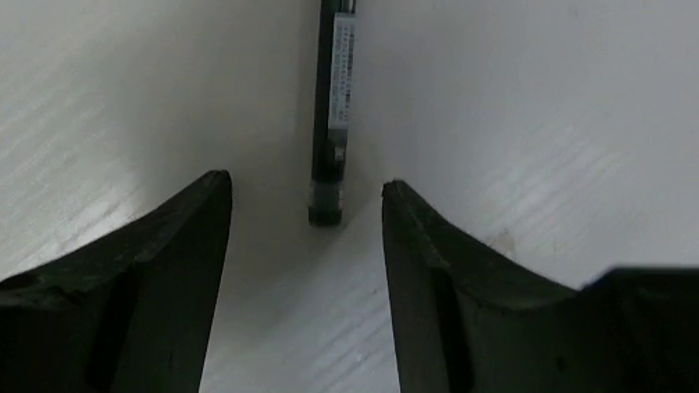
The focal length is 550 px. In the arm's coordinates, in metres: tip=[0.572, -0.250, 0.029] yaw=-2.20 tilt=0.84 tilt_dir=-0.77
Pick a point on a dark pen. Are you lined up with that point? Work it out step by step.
Dark pen: pixel (336, 24)
Spot straight below the gripper: (300, 182)
Gap right in the picture ≈ 0.009 m
Gap up in the picture ≈ 0.044 m
Picture right, in the arm's axes = (cos(yaw), sin(yaw)) = (cos(-2.20), sin(-2.20)) = (-0.589, -0.808)
Picture up, in the arm's axes = (-sin(yaw), cos(yaw)) = (0.808, -0.589)
Move = gap right × picture right + gap up × picture up = 0.009 × (-0.589, -0.808) + 0.044 × (0.808, -0.589) = (0.030, -0.033) m
New position = tip + move = (0.572, -0.250) + (0.030, -0.033) = (0.602, -0.283) m
Length of the move = √(0.030² + (-0.033)²) = 0.045 m
Lined up (within 0.02 m)? 0.045 ≥ 0.02, so no
